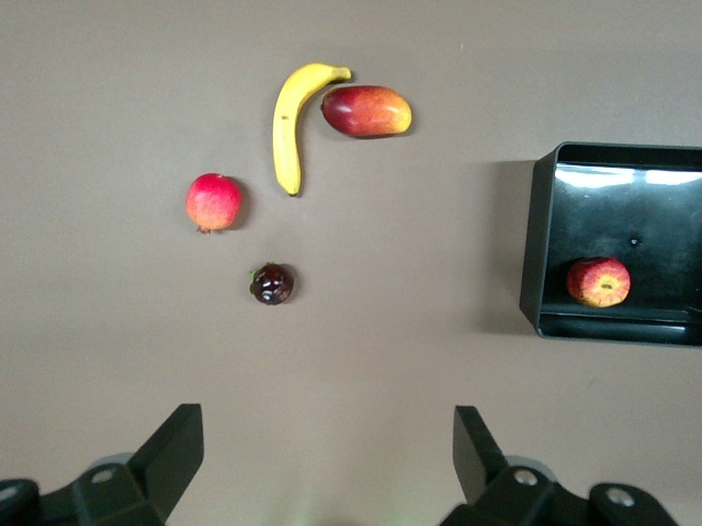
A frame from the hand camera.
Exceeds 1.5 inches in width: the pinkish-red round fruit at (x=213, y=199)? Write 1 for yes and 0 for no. 1
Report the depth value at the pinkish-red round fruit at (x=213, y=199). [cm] 57.6 centimeters
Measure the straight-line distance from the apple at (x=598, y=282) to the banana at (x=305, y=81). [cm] 46.9 centimeters
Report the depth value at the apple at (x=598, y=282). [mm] 547 millimeters
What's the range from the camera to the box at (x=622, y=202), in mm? 594 millimeters
